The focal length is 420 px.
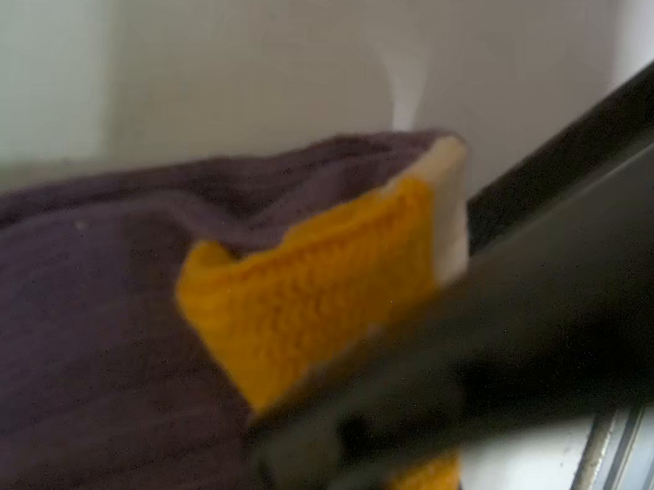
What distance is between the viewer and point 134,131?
0.070m

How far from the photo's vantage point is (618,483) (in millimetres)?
146

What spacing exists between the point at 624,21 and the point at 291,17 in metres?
0.086

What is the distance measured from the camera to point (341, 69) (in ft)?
0.249

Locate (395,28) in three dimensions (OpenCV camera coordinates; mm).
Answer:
(13, -38, 76)

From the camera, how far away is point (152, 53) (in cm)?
6.7

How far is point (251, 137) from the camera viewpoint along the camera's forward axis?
0.075m

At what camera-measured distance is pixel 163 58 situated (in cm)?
6.8

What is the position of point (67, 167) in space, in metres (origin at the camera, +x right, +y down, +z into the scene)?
(-0.037, -0.011, 0.069)

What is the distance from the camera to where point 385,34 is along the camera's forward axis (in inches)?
3.00

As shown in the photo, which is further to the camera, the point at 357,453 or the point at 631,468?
the point at 631,468

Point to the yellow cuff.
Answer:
(327, 282)

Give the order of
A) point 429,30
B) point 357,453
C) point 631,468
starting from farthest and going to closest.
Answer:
point 631,468, point 429,30, point 357,453

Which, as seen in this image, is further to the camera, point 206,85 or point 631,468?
point 631,468

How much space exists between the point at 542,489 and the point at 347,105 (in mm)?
138

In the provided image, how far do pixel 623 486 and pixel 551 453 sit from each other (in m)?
0.052

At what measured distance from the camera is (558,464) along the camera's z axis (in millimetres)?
134

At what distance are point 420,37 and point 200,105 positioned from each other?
4.2 centimetres
